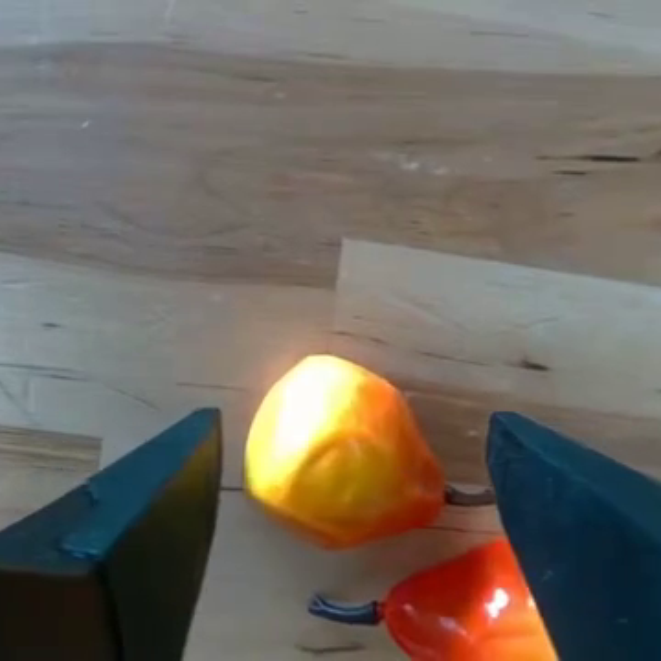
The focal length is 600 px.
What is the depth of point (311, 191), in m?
0.110
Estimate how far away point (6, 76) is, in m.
0.105
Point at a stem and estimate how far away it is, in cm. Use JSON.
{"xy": [344, 610], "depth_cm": 11.5}
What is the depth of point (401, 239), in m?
0.111
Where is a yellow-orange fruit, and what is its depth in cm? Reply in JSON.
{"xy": [340, 450], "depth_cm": 8.4}
